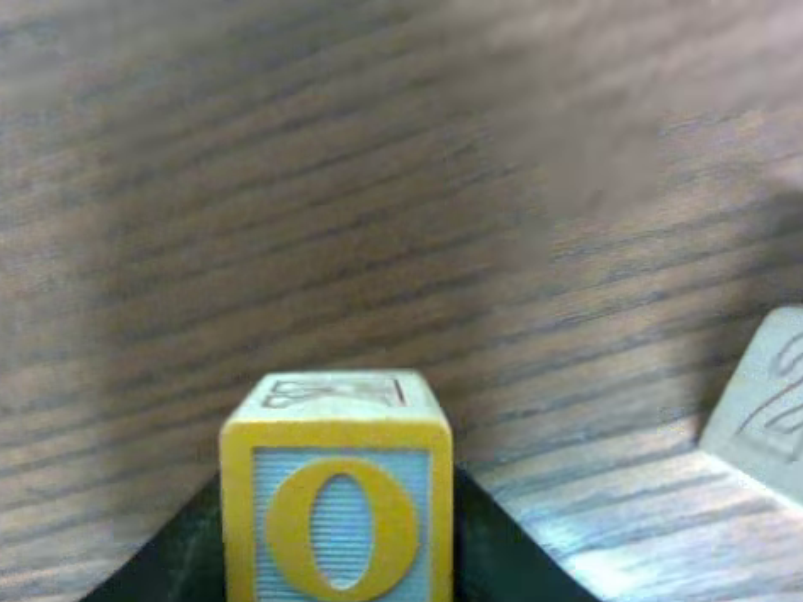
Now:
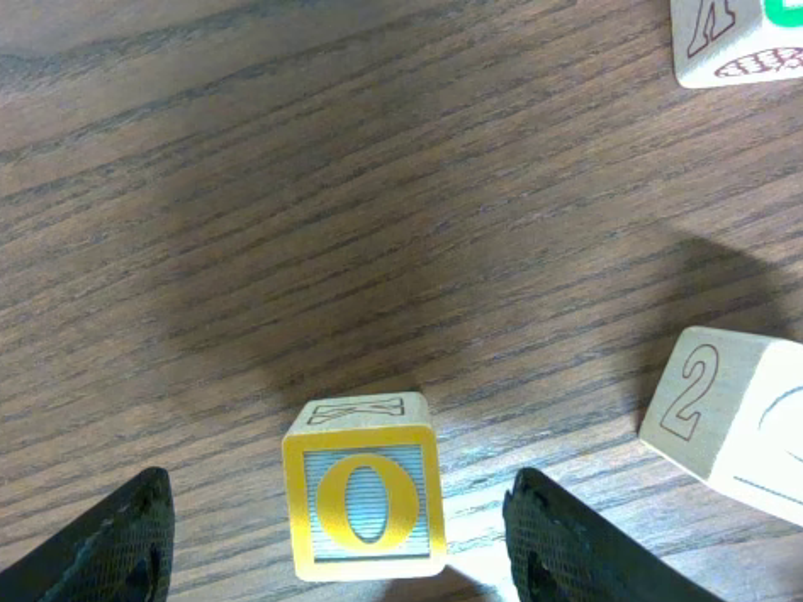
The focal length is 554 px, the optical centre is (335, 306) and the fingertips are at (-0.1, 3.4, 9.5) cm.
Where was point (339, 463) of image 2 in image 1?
[306, 468]
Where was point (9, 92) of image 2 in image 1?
out of view
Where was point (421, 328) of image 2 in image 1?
[426, 286]
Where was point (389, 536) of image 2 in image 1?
[371, 580]
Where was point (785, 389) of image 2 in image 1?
out of view
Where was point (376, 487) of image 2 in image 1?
[357, 506]
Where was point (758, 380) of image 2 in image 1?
out of view
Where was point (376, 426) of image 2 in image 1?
[364, 418]
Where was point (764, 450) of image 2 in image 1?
out of view
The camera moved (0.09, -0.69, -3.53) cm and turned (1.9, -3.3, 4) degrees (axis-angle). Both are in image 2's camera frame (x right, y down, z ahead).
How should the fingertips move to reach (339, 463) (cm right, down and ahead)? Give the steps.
Same point in image 1: (306, 468)
Lens distortion: small
Without the rotation = (306, 468) rotated by (-1.9, 3.3, -4) degrees = (350, 489)
Parallax in y = 489 - 463 = 26 px
Pixels from centre = 489 - 306 = 183 px
Depth = (focal length · move down - pixels from centre · move ahead) / parallax = (554 · (-0.69) - 183 · (-3.53)) / 26 = (-382.26 - (-645.99)) / 26 = 263.73 / 26 = 10.1 cm
Right of the camera = (x - centre x) · depth / focal length = (339 - 335) · 10.1 / 554 = 0.1 cm
Down from the camera = (y - centre y) · depth / focal length = (463 - 306) · 10.1 / 554 = 2.9 cm
From the fingertips = (right, down, depth) - fingertips = (0.1, 2.9, 10.1) - (-0.1, 3.4, 9.5) = (0.2, -0.5, 0.6) cm
Between the fingers? maybe
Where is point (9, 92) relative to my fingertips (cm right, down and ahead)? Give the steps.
Same point in image 1: out of view, so can't triangulate
Depth ≈ 14.0 cm
Right of the camera ≈ -8.4 cm
Down from the camera ≈ -5.5 cm
From the fingertips = (right, down, depth) - fingertips = (-8.4, -5.5, 14.0) - (-0.1, 3.4, 9.5) = (-8.3, -8.9, 4.5) cm
Between the fingers? no
